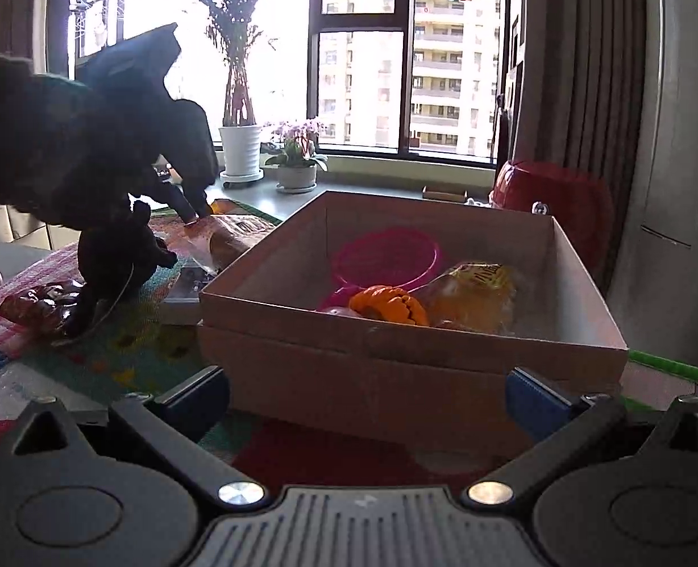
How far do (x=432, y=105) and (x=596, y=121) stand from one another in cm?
201.9

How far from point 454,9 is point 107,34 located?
10.030 ft

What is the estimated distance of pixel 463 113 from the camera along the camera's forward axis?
8.799 feet

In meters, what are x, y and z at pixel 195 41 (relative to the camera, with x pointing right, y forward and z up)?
(-1.254, 2.838, 1.925)

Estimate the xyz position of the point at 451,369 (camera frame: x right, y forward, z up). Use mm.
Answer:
(42, 170, -36)

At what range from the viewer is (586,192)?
2.316ft

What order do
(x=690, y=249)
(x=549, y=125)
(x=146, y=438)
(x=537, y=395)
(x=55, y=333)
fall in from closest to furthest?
(x=146, y=438) → (x=537, y=395) → (x=55, y=333) → (x=690, y=249) → (x=549, y=125)

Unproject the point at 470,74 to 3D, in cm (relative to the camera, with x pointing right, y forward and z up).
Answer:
(81.4, 254.4, 141.5)

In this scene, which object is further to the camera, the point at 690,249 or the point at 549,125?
the point at 549,125

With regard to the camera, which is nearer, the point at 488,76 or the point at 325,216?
the point at 325,216

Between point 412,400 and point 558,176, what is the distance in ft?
2.343

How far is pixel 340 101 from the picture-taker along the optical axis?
2879mm

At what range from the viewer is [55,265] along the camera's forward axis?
36.6cm

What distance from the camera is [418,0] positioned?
240.4cm

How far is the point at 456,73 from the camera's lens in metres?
2.568

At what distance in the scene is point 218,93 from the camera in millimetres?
2969

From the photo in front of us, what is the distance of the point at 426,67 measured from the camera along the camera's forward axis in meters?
2.609

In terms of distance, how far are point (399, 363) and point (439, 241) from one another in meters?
0.185

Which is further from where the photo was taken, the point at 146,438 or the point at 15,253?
the point at 15,253

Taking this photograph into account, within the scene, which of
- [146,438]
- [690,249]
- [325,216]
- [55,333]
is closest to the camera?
[146,438]

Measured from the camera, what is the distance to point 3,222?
1152 millimetres

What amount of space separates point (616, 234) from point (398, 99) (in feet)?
7.204

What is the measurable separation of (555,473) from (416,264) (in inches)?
9.88
